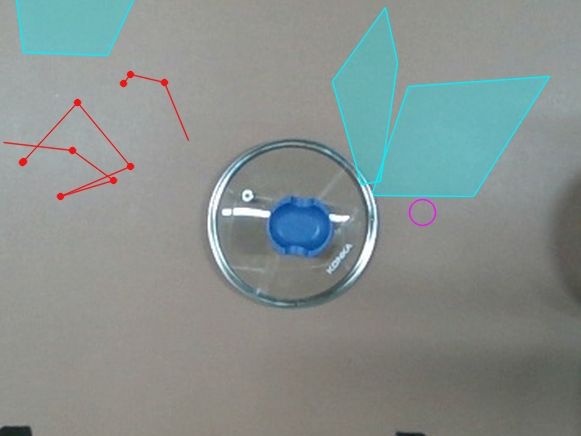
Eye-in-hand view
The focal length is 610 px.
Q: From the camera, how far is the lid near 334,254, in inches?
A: 25.0
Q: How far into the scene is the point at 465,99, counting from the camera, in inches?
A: 25.5
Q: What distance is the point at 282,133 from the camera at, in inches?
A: 24.7
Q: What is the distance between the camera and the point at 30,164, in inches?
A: 23.6
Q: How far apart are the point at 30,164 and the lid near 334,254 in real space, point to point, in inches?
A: 12.6
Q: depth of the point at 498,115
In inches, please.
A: 25.6
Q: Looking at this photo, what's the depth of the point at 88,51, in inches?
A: 23.7
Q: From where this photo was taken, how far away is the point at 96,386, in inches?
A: 24.0
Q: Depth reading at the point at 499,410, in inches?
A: 25.9
